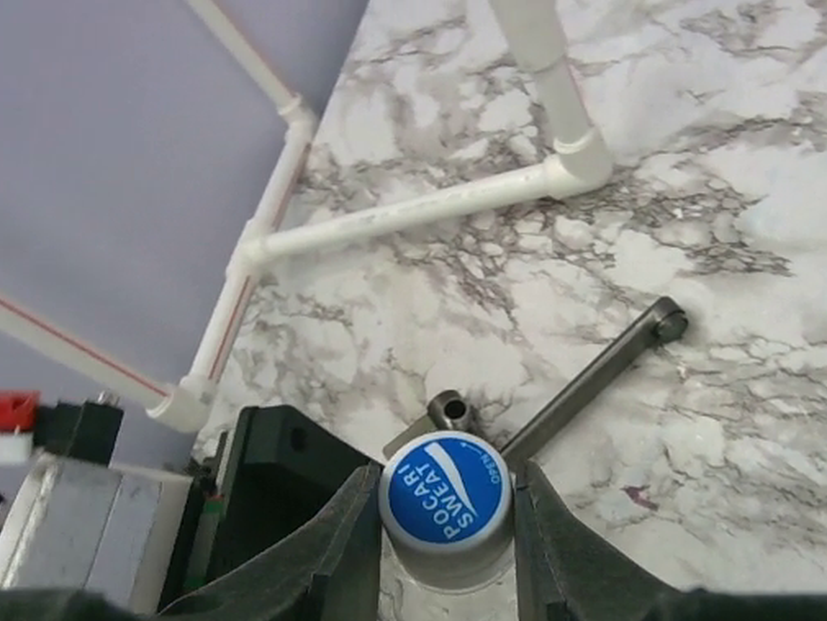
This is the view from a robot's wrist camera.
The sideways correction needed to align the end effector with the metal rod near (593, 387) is 8.6 centimeters to the right.
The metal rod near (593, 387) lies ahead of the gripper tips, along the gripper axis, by 21.2 centimeters.
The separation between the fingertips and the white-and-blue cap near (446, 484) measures 1.4 centimeters.
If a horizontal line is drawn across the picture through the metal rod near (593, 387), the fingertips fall below it.
